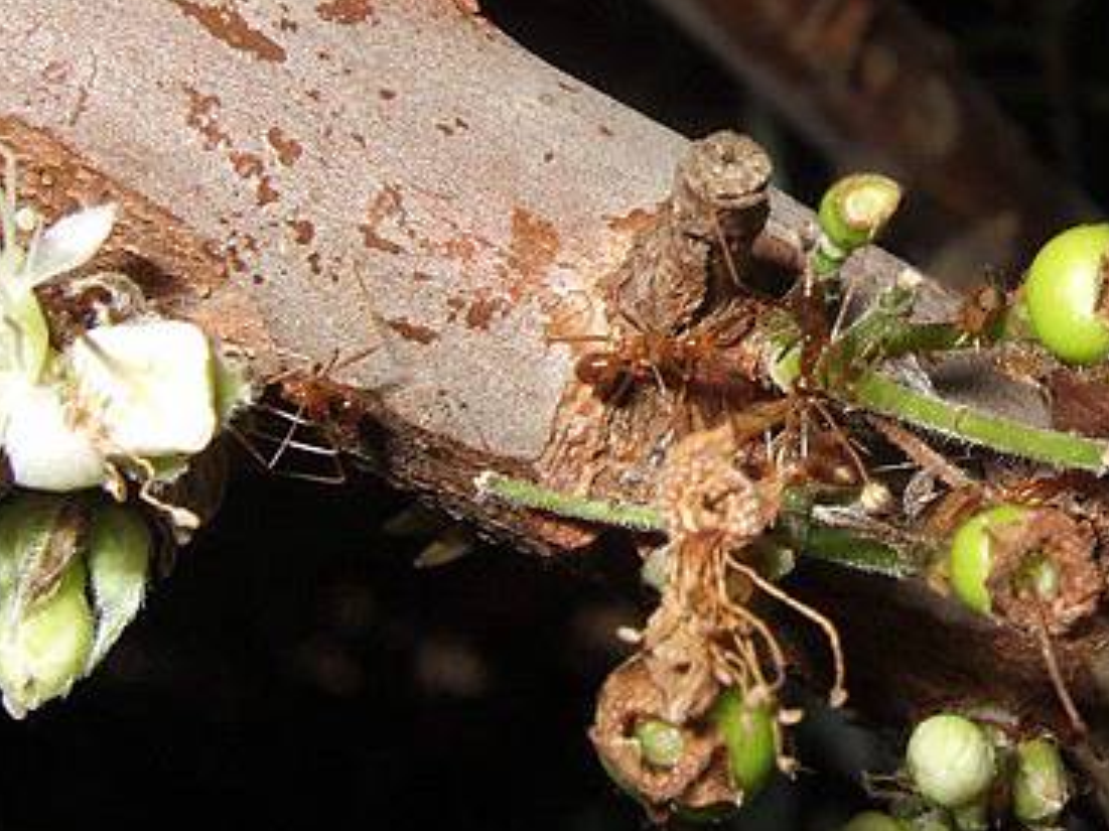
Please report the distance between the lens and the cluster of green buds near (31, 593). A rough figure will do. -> about 0.13m
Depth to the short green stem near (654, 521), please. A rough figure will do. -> about 0.13m
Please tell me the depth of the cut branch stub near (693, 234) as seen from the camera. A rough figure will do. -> about 0.12m
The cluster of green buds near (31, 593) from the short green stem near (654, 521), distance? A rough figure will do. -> about 0.03m
